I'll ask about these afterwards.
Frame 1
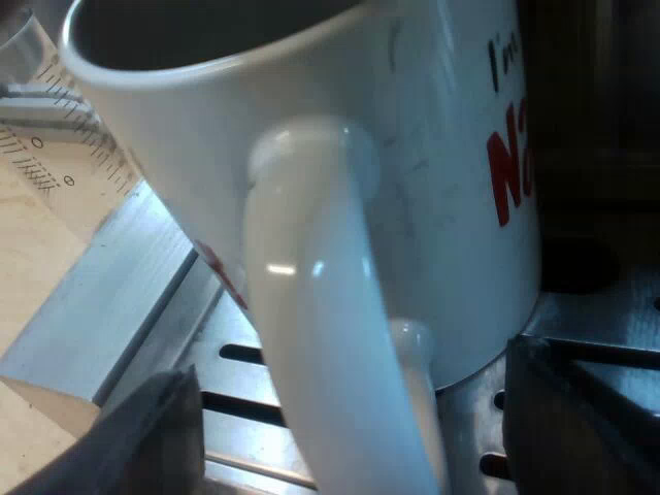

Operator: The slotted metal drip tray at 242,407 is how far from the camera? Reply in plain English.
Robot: That's 16.6 centimeters.
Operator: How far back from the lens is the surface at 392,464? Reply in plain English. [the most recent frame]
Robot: The surface at 392,464 sits about 8.5 centimeters away.
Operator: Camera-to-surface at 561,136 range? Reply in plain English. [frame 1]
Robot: That's 18.2 centimeters.
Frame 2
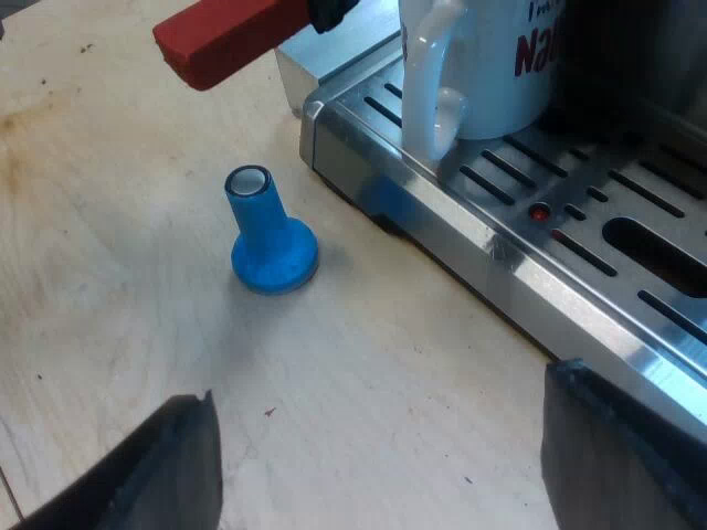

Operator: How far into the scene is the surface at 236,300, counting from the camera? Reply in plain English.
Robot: Depth: 38.8 centimeters.
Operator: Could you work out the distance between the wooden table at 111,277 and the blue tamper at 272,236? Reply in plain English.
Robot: I get 11.4 centimeters.
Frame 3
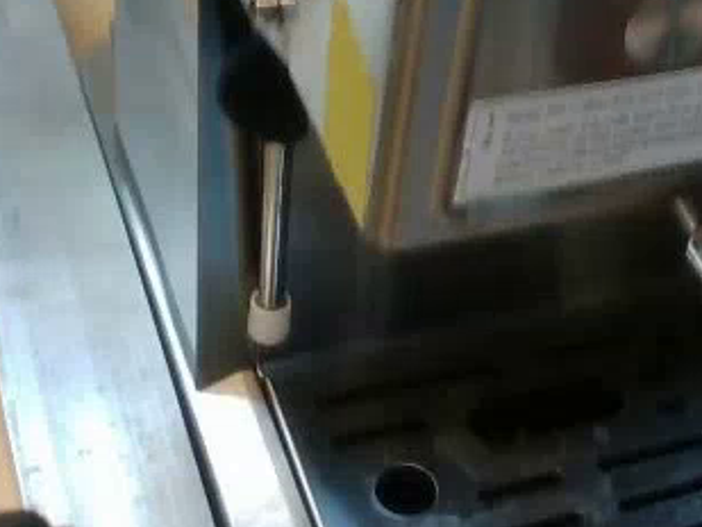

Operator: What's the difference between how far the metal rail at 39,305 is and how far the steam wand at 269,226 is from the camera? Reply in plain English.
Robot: Around 7.5 centimeters, I think.
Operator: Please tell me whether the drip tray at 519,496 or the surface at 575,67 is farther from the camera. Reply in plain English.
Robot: I'd go with the drip tray at 519,496.
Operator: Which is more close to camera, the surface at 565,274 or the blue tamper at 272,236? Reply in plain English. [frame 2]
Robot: That would be the surface at 565,274.
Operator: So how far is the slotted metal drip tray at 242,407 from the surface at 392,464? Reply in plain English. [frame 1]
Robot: The distance is about 8.8 centimeters.
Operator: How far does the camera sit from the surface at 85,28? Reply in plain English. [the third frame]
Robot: Its depth is about 56.6 centimeters.
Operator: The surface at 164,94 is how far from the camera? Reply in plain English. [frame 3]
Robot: The surface at 164,94 sits about 41.5 centimeters away.
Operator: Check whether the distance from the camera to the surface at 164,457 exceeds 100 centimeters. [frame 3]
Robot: No.
